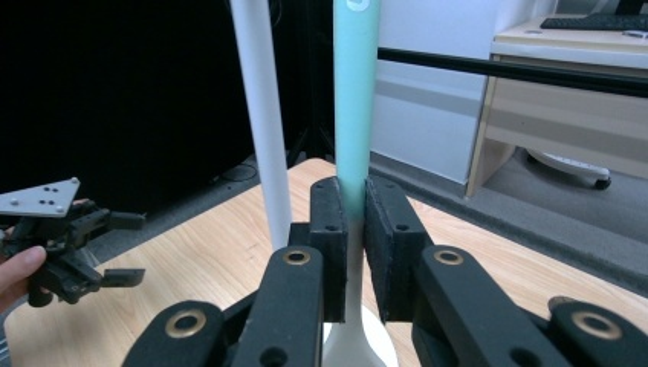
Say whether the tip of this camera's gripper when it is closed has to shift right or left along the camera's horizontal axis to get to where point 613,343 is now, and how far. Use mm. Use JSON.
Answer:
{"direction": "right", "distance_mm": 34}

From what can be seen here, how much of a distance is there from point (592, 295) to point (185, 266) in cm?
56.9

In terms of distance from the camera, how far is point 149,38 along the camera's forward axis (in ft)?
4.256

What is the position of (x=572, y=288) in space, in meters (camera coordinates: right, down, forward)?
(0.332, 0.140, 0.439)

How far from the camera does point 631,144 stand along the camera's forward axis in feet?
3.602

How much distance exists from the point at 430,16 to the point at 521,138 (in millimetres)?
624

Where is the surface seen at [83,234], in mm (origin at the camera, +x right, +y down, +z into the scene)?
(-285, 61, 391)

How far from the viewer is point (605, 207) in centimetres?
149.4

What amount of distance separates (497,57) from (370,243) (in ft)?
4.630

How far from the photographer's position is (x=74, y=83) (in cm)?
117.3

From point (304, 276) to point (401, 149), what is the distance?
5.742 ft

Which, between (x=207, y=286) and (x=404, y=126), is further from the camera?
(x=404, y=126)

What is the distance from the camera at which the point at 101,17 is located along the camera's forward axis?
1.161 m

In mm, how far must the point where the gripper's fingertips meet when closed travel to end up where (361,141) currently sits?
27

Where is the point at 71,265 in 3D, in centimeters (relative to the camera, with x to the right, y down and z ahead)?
(-26.4, 8.6, 34.4)

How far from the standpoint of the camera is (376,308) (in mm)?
429

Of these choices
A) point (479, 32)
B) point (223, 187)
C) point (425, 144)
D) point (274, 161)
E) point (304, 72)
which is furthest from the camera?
point (223, 187)

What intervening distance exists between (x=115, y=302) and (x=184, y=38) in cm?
125.3

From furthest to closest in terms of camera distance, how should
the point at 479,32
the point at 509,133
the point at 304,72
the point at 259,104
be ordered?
the point at 304,72, the point at 509,133, the point at 479,32, the point at 259,104

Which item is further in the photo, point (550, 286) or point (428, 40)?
point (428, 40)

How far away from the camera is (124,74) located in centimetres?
128.0

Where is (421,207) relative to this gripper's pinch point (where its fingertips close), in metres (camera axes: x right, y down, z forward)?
(0.169, 0.037, 0.494)

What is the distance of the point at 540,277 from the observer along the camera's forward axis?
458mm

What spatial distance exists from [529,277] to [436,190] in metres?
1.257

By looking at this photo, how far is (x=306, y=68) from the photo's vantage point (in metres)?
1.512

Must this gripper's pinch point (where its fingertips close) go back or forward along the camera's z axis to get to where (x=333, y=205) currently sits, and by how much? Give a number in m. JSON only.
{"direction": "back", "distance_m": 0.026}
